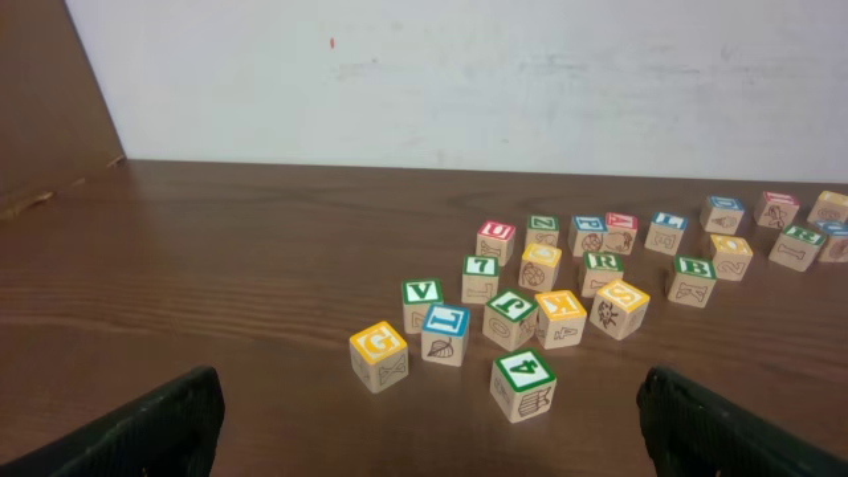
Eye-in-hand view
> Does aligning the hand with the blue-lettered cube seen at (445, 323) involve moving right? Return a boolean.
True
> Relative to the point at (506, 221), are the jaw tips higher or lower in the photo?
Lower
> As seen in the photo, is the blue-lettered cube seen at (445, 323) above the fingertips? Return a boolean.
True
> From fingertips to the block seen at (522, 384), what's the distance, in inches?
7.2 in
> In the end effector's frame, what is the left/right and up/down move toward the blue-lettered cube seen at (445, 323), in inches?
0.5 in right / 4.6 in down
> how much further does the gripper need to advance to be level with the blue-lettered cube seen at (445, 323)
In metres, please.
0.176 m
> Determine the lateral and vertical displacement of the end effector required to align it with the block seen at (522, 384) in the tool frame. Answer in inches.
2.3 in right / 4.8 in down
